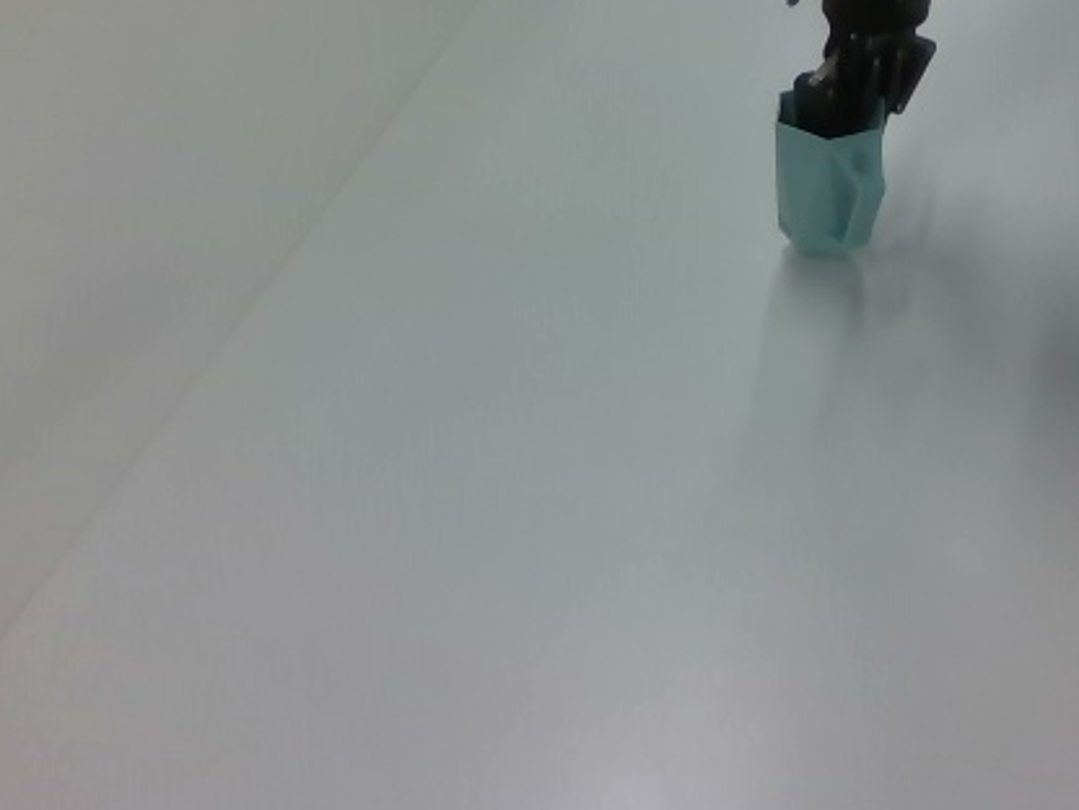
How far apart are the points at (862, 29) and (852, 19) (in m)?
0.013
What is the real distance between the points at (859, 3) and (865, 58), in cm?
4.8
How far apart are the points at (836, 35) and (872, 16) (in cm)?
3.1
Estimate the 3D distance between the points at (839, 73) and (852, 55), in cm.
2.6
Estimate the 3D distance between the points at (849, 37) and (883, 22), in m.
0.026
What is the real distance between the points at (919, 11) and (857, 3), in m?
0.044
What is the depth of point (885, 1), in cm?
107.7
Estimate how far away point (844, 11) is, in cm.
109.4
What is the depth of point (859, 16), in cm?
108.8
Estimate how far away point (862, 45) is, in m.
1.108
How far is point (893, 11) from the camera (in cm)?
108.0
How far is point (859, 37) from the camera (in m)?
1.102
